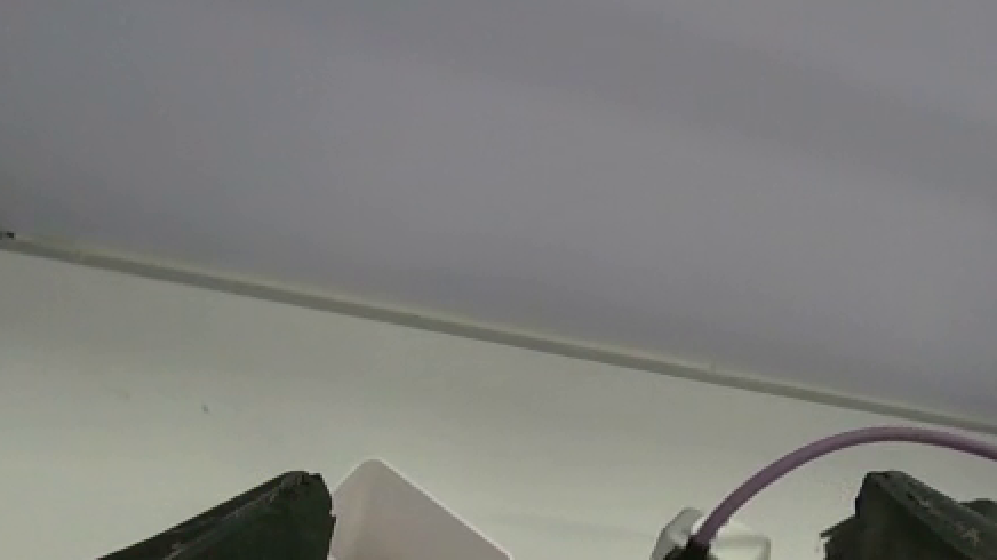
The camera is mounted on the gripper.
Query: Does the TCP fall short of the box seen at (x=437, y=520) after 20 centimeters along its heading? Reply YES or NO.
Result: NO.
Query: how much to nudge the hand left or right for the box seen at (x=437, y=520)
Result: Left by 3.3 inches.
